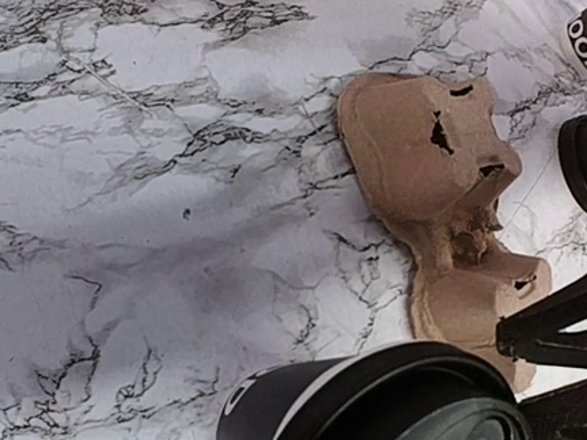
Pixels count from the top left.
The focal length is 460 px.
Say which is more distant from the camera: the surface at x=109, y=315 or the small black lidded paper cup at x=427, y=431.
surface at x=109, y=315

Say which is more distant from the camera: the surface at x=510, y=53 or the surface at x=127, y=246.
surface at x=510, y=53

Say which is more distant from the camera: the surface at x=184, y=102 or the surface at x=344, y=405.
surface at x=184, y=102

